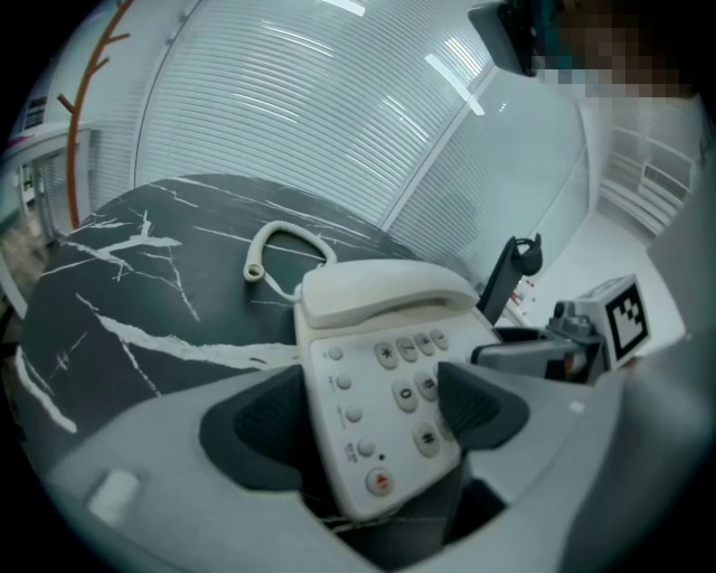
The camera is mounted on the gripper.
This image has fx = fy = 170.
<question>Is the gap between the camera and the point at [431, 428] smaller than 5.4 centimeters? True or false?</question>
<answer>false</answer>
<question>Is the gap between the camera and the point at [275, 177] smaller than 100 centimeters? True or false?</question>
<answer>true</answer>
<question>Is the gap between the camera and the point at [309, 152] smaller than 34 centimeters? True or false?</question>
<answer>false</answer>
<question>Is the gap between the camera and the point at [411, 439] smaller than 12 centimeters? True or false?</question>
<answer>true</answer>
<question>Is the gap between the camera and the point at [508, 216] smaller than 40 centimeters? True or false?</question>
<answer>false</answer>
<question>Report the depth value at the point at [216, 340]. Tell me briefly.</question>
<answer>From the viewpoint of this photo, the point at [216, 340] is 8.9 centimeters away.</answer>
